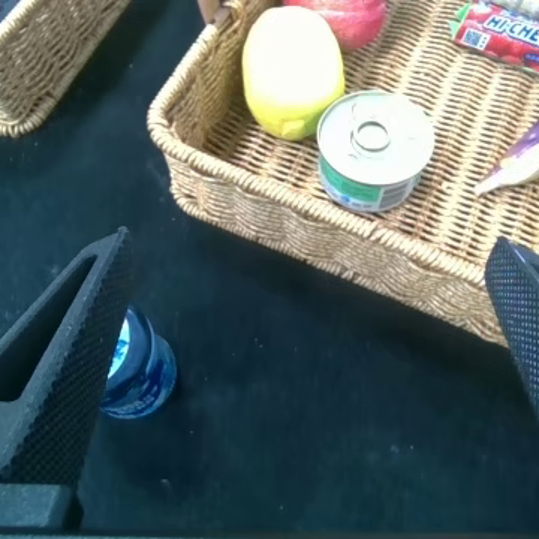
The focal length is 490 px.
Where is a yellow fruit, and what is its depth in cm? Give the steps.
Position in the image: (292, 50)
Edges: (243, 73), (343, 73)
Size in pixels = 343 - 243 = 100 px
Real size ~ 6.0 cm
Depth = focal length * real size / size in pixels = 490 * 6.0 / 100 = 29.4 cm
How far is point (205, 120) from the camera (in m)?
0.309
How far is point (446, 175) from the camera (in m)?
0.314
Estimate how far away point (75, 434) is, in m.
0.090
